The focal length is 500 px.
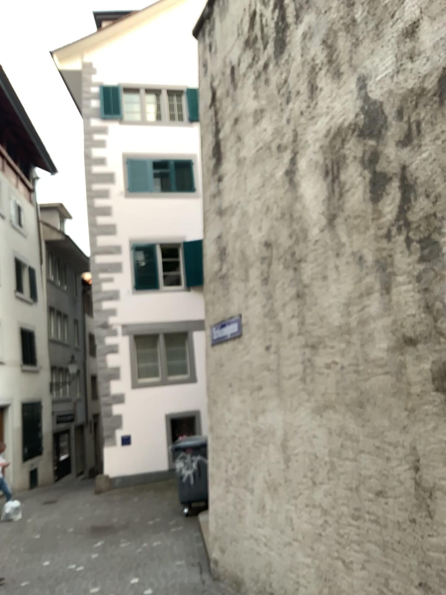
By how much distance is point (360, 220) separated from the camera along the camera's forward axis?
334 centimetres

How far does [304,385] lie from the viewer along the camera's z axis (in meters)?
3.97

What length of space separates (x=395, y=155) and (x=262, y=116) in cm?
223

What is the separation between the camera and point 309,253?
395 centimetres

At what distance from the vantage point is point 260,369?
4.74 m

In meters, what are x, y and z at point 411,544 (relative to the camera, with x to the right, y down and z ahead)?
(1.06, 1.40, 2.83)

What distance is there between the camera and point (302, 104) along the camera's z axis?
13.6 ft

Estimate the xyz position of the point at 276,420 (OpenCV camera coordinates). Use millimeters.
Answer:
(460, 1092, 4379)

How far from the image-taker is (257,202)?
195 inches

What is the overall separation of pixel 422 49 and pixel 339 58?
905 millimetres

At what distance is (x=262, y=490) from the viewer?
456 centimetres

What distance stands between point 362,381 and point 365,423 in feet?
0.88

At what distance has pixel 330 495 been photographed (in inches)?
141

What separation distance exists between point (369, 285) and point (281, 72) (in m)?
2.44

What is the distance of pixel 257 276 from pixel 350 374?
67.7 inches

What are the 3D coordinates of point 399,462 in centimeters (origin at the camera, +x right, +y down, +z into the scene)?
(103, 98, 295)

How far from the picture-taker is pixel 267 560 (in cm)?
440

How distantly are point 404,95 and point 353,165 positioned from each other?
1.88ft
